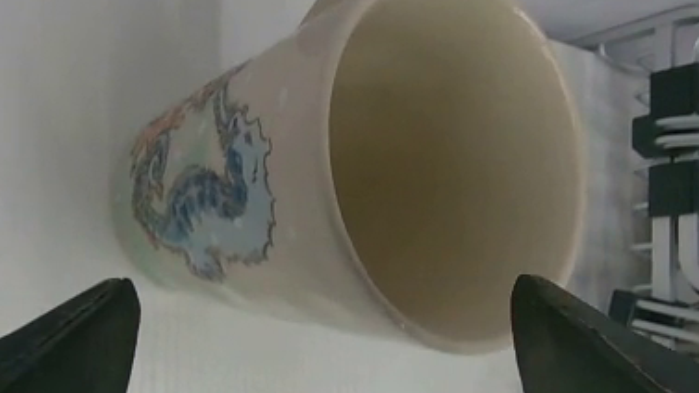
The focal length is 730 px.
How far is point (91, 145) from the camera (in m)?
0.258
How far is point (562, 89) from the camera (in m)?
0.194
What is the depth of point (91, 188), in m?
0.257
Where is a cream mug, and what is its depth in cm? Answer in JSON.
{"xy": [327, 230], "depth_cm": 14.8}
